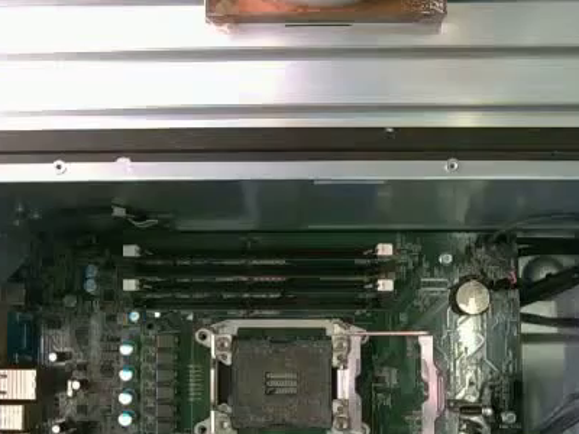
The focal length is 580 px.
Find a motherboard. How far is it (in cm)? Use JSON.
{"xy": [183, 343], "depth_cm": 34.5}
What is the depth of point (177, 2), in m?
0.38
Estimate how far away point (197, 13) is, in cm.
37.8
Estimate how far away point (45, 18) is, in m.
0.38
